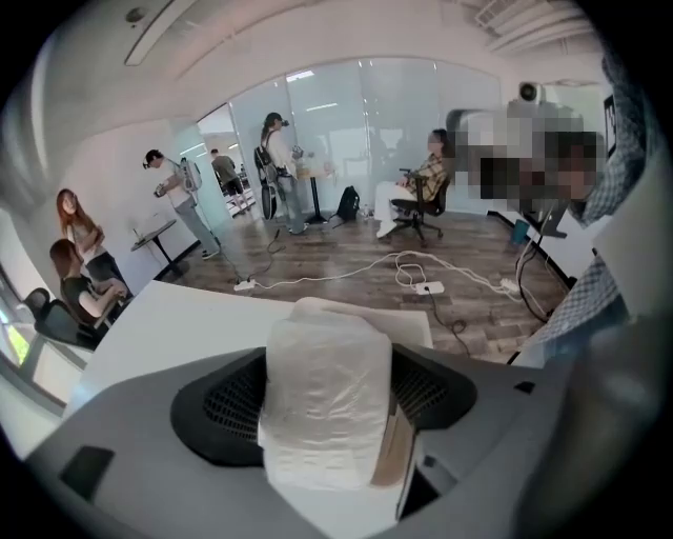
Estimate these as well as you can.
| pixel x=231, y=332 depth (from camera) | 0.21 m |
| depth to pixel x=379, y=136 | 1.91 m |
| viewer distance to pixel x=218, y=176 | 2.82 m |
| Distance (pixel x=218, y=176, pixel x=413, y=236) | 4.14 m |
